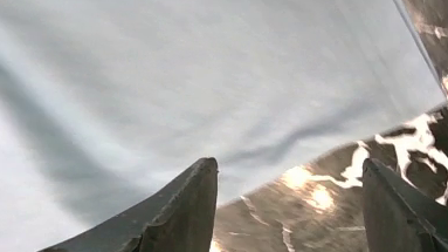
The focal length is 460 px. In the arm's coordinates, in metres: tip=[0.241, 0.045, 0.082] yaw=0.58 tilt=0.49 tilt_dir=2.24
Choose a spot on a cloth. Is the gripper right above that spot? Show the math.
Cloth: pixel (145, 0)
Where the gripper would land: (295, 93)
Gap right in the picture ≈ -0.067 m
Gap up in the picture ≈ 0.044 m
Picture right, in the arm's axes = (cos(yaw), sin(yaw)) = (cos(0.58), sin(0.58)) = (0.836, 0.548)
Picture up, in the arm's axes = (-sin(yaw), cos(yaw)) = (-0.548, 0.836)
Move = gap right * picture right + gap up * picture up = -0.067 * (0.836, 0.548) + 0.044 * (-0.548, 0.836) = (-0.080, 0.000) m
Target = tip + move = (0.241, 0.045) + (-0.080, 0.000) = (0.161, 0.045) m
Length of the move = sqrt((-0.080)^2 + 0.000^2) = 0.080 m
Lined up (within 0.02 m)? 0.080 >= 0.02, so no
